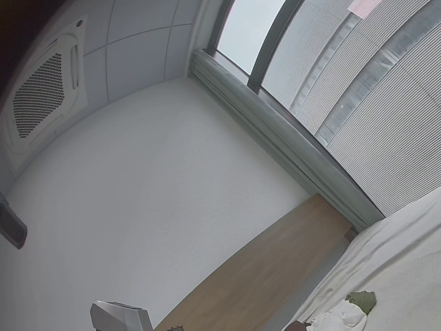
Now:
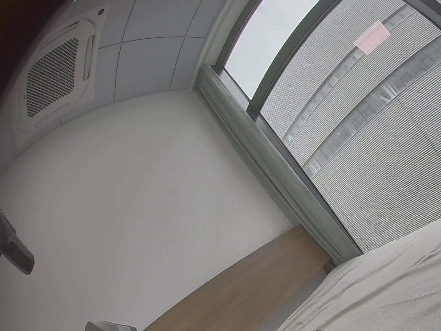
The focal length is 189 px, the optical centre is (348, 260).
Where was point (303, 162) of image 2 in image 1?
[313, 133]
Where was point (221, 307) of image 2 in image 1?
[246, 284]
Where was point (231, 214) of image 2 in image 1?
[246, 190]
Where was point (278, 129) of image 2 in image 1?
[283, 100]
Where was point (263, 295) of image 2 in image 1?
[287, 268]
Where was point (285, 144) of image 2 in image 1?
[293, 115]
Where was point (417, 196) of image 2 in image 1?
[440, 150]
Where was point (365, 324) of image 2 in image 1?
[408, 277]
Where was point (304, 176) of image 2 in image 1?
[318, 144]
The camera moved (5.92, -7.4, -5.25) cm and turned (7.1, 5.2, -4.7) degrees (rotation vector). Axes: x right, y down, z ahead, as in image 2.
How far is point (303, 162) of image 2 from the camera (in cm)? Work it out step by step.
Match in image 1: (313, 133)
Lens distortion: too large to triangulate
Estimated depth ≈ 141.6 cm
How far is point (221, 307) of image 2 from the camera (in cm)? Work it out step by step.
Match in image 1: (246, 284)
Lens distortion: too large to triangulate
Estimated depth ≈ 92.9 cm
